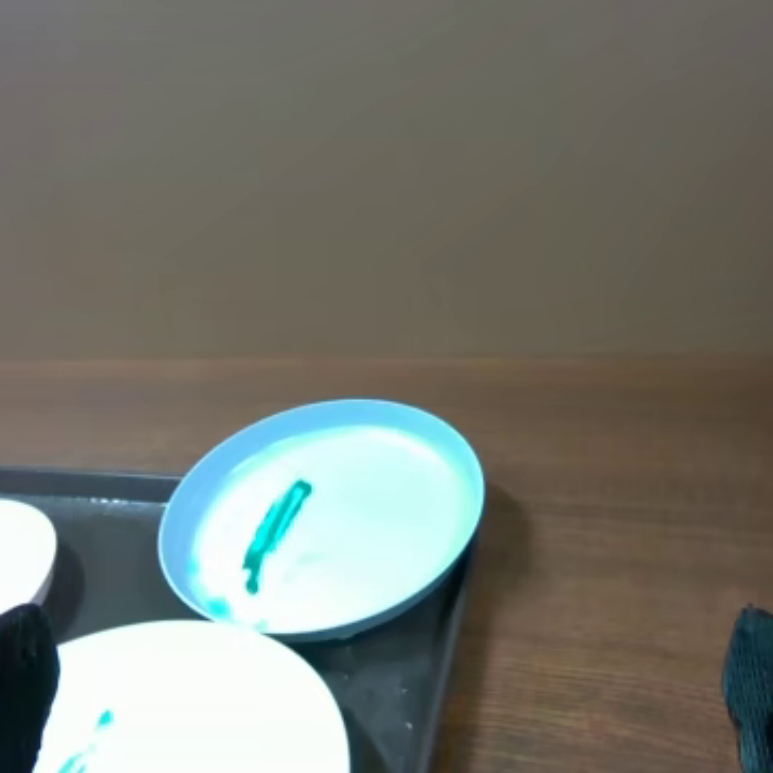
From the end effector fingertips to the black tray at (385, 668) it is 24.6 cm.
